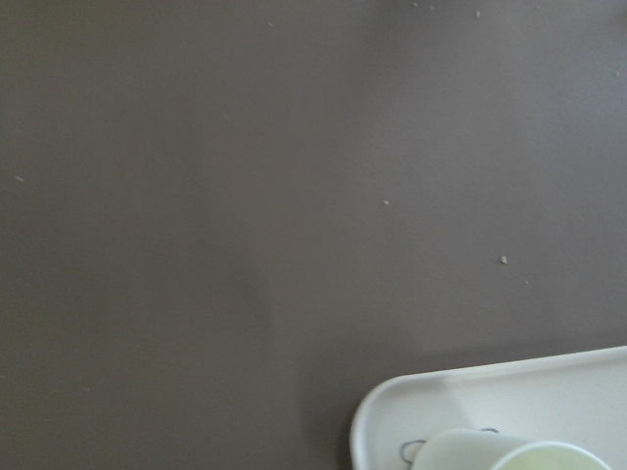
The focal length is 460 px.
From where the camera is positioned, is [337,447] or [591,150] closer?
[337,447]

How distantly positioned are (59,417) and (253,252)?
0.127 meters

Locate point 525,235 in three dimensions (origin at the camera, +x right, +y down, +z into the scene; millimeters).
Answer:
(133, -1, 287)

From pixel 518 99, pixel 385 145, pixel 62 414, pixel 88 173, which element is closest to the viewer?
pixel 62 414

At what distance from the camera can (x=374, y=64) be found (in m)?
0.294

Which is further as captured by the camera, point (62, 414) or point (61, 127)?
point (61, 127)

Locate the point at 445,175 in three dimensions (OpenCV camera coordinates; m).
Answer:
(0.083, -0.039, 0.287)

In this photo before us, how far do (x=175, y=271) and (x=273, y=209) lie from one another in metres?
0.065

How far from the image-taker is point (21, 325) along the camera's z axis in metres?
0.231

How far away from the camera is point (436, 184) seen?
0.934 ft

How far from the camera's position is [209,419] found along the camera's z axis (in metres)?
0.236

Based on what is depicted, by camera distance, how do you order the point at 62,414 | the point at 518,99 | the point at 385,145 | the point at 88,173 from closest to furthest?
the point at 62,414 → the point at 88,173 → the point at 385,145 → the point at 518,99

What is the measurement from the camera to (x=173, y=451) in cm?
23.1

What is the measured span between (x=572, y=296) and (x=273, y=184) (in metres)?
0.198

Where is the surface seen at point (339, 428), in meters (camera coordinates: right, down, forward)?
(0.014, 0.103, 0.245)

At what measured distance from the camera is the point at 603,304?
28.6cm

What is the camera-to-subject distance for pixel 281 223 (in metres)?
0.263

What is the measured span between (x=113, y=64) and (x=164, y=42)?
1.28 inches

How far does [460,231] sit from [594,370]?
4.56 inches

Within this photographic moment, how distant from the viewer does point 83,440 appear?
225 mm

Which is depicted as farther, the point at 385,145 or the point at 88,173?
the point at 385,145

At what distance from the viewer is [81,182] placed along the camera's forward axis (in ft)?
0.820

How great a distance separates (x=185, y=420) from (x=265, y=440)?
0.140 feet
